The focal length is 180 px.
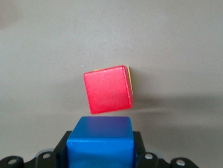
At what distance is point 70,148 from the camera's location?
135mm

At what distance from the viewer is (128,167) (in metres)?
0.137

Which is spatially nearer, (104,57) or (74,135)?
(74,135)

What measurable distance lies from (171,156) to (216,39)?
203 millimetres

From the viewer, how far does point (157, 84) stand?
0.287 m

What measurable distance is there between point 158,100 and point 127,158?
17.0cm

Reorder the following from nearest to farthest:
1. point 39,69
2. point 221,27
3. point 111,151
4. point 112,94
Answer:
point 111,151 < point 112,94 < point 221,27 < point 39,69

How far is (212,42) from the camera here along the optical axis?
0.268 meters

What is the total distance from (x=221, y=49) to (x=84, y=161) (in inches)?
10.23

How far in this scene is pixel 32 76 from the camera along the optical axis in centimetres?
32.1

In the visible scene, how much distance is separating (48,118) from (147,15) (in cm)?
25.1

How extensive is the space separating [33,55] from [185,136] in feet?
0.986

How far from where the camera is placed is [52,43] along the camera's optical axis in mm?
310

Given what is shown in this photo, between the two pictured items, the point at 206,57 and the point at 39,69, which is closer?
the point at 206,57

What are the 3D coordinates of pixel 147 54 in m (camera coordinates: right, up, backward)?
(0.060, 0.048, -0.285)

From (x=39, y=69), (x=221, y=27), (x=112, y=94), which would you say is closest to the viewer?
(x=112, y=94)

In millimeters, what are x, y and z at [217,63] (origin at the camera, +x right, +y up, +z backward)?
(168, 32, -269)

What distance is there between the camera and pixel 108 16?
0.289 metres

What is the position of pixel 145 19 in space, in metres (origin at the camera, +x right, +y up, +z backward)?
(0.055, 0.105, -0.281)

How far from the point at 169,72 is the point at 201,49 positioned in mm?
63

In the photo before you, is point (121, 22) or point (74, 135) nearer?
point (74, 135)

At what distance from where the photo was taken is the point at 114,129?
152mm

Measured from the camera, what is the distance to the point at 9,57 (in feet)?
1.067
